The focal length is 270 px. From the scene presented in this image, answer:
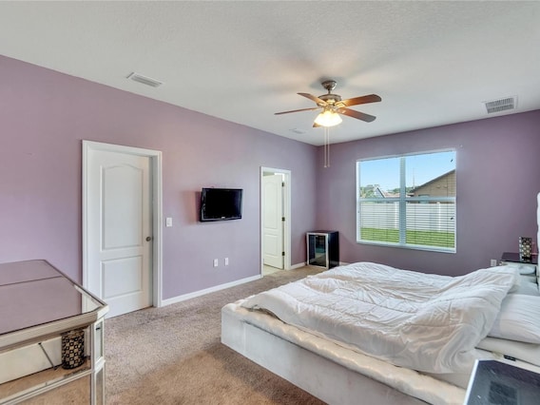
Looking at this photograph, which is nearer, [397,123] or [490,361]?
[490,361]

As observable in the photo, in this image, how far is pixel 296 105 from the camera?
149 inches

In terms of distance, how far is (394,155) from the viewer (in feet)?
17.2

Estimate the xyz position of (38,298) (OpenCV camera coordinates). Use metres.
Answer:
(-1.06, 0.44, 1.30)

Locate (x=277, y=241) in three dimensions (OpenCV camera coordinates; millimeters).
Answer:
(170, 867, 6002)

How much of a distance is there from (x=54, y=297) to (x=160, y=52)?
217 centimetres

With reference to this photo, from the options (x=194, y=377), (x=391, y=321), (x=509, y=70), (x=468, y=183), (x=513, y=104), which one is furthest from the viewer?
(x=468, y=183)

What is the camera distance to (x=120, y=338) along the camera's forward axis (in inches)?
115

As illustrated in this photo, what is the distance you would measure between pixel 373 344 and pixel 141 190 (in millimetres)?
3332

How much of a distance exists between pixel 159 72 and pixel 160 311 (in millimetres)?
2890

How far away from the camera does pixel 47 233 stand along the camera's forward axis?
114 inches

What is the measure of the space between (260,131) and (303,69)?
2.47 meters

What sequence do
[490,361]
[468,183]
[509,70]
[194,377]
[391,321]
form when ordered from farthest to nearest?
1. [468,183]
2. [509,70]
3. [194,377]
4. [391,321]
5. [490,361]

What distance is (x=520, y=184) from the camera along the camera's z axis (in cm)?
392

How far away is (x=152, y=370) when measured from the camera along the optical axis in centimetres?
236

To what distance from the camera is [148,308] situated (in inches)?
148

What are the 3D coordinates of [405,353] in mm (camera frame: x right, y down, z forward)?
(790, 876, 1555)

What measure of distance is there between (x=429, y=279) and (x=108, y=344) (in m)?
3.34

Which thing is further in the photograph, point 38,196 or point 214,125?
point 214,125

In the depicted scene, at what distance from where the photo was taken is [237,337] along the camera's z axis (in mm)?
2496

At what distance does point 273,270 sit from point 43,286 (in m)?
4.61

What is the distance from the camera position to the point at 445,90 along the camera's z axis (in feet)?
10.5
